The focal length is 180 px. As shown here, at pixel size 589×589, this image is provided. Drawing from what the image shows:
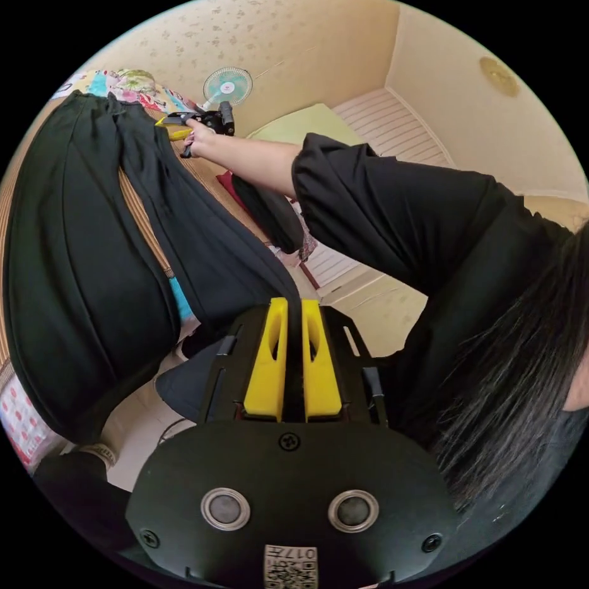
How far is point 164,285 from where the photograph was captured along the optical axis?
244mm

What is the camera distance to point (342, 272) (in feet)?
10.090

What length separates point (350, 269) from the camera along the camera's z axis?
3.006m

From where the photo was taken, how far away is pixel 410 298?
1188mm

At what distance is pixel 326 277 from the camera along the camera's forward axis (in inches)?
125.30

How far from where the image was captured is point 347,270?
9.938ft

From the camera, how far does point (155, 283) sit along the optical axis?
0.229 meters

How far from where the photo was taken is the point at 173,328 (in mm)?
265

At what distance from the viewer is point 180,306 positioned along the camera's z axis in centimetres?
28.9
